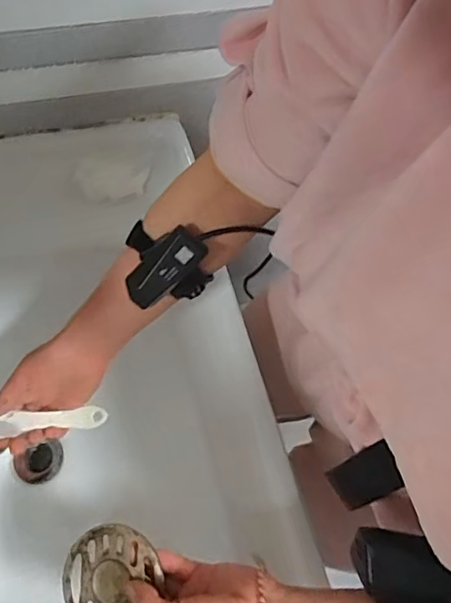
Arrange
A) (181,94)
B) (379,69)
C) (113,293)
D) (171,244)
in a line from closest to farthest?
1. (379,69)
2. (171,244)
3. (113,293)
4. (181,94)

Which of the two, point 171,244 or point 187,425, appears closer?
point 171,244

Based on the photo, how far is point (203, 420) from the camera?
0.670 meters

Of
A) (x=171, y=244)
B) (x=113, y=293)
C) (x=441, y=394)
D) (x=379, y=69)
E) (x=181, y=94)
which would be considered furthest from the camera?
(x=181, y=94)

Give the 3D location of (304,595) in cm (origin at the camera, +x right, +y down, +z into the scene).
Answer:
(4.6, 18.8, 39.4)

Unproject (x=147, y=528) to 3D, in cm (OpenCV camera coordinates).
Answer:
(-9.5, 24.3, 62.5)

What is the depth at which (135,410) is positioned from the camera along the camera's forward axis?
2.199 ft

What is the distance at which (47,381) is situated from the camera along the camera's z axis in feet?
1.663

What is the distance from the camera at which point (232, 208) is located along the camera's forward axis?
0.432 m

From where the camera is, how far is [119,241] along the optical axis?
641mm

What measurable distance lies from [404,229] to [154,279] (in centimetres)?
20.2

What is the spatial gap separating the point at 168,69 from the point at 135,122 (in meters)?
0.088

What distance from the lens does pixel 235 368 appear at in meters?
0.677

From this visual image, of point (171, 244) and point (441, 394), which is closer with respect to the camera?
point (441, 394)

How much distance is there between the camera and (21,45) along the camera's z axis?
493 mm

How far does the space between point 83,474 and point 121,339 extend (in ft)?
0.739

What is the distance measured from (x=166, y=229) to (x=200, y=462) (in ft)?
1.048

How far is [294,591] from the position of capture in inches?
15.66

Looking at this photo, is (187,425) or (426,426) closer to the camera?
(426,426)

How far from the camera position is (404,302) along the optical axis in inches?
12.27

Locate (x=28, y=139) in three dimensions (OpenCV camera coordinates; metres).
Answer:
(-0.247, -0.204, 0.608)

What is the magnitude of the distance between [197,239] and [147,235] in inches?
2.55

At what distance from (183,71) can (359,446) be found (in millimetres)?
437
